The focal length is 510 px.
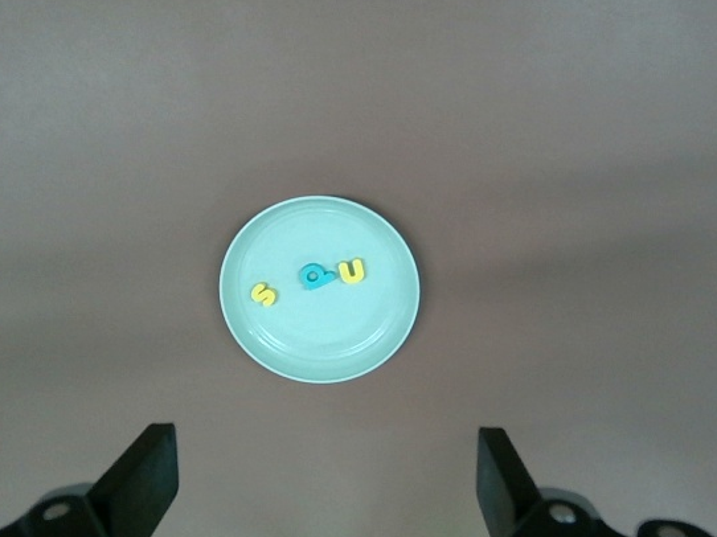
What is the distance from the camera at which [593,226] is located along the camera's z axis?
512 mm

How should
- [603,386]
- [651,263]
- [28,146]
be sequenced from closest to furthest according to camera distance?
[28,146], [651,263], [603,386]

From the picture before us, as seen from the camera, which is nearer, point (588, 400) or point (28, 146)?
point (28, 146)

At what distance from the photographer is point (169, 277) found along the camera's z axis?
530 millimetres

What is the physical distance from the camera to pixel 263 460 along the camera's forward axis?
599 mm

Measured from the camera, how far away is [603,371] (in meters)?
0.561

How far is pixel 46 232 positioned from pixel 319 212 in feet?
0.905

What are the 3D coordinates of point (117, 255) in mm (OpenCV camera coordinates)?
(-246, -13, 522)

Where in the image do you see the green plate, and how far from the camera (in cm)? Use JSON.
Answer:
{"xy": [322, 336], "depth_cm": 54.6}

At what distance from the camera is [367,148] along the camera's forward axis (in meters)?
0.490

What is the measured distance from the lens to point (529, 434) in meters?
0.587

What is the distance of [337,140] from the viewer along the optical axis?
0.487m

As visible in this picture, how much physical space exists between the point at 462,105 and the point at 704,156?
9.70 inches

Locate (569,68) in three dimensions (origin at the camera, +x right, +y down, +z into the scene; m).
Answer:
(0.197, -0.187, 0.466)

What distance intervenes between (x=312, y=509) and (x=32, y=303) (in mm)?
391

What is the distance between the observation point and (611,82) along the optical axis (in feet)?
1.540

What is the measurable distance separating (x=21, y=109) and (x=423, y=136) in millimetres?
381

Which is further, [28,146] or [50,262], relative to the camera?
[50,262]
